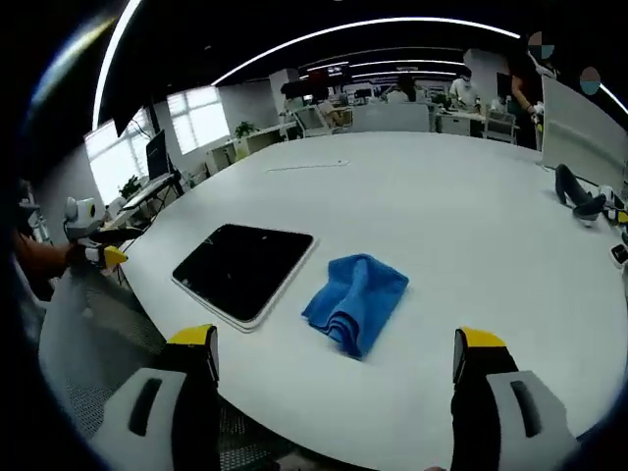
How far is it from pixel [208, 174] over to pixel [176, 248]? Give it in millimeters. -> 4819
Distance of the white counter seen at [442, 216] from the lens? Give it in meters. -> 0.297
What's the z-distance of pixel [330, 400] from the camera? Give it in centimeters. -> 12.7
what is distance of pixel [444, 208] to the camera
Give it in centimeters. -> 31.3
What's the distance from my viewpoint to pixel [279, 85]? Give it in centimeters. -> 435.0
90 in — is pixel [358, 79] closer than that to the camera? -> no
